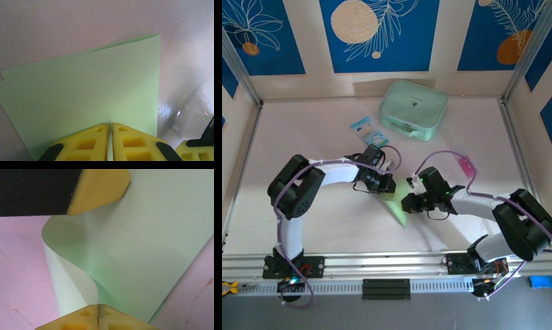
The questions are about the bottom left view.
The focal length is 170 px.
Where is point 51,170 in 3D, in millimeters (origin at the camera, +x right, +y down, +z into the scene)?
(-21, -30, 63)

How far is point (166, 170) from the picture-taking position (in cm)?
8.7

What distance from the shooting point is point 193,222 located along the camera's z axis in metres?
0.081

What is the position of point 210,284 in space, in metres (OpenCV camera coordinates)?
(0.047, 0.016, 0.079)

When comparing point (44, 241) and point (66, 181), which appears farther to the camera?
point (44, 241)

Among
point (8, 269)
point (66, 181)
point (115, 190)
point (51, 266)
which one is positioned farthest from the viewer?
point (8, 269)

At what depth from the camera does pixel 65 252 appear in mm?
130

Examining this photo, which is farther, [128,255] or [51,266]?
[51,266]

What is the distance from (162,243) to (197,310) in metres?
0.036

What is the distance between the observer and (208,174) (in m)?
0.077

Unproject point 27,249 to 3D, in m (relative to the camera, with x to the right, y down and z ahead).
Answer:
(-0.080, 0.000, 0.165)

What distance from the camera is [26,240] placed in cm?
16.5

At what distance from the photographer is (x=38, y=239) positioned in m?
0.154

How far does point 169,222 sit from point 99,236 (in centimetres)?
4.4

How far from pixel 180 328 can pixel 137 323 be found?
31mm

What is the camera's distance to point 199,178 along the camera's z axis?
0.079 m

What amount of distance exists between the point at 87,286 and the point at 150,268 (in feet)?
0.153

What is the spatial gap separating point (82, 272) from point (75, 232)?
0.099ft

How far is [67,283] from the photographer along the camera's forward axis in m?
0.129

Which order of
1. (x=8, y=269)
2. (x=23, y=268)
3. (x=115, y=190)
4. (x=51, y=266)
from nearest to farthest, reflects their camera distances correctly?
1. (x=115, y=190)
2. (x=51, y=266)
3. (x=23, y=268)
4. (x=8, y=269)

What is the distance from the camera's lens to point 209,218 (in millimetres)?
78

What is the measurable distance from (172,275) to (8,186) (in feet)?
0.275
